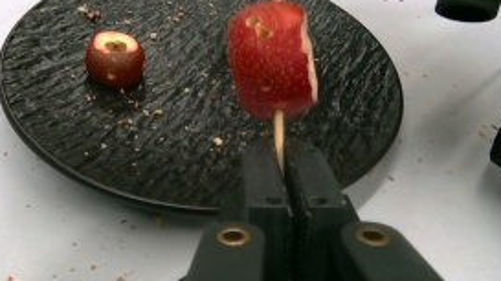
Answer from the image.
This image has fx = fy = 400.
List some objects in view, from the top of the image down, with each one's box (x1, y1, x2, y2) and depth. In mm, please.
- red apple piece: [228, 0, 317, 119], 109 mm
- red apple piece: [84, 29, 145, 88], 195 mm

